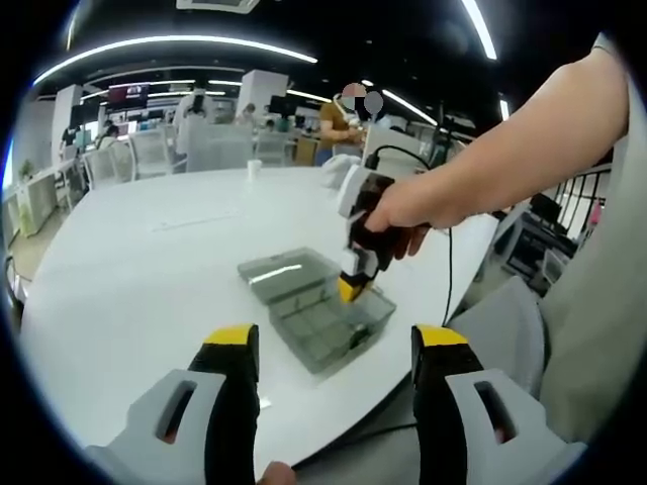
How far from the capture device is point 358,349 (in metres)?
0.283

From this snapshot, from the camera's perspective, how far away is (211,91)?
372.9 centimetres

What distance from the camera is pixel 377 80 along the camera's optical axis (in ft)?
12.850

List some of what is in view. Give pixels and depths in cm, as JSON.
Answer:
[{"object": "box", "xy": [321, 311], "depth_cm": 33.9}]

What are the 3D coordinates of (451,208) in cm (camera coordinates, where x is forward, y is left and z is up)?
(19.1, -11.9, 2.6)

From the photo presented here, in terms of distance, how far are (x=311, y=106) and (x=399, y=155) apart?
4.288 m

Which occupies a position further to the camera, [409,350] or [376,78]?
[376,78]

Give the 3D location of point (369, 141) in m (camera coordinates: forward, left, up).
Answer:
(1.205, -0.223, 0.561)

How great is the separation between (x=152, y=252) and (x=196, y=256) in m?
0.121

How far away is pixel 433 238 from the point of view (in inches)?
27.79

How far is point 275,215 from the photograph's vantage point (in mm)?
634

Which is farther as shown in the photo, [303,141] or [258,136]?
[303,141]

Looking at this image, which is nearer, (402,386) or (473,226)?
(402,386)

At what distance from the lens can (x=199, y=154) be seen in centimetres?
100.2

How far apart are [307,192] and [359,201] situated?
675 millimetres

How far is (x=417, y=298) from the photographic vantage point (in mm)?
409

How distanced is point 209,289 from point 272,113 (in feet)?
12.888

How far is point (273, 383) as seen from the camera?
21.1 centimetres
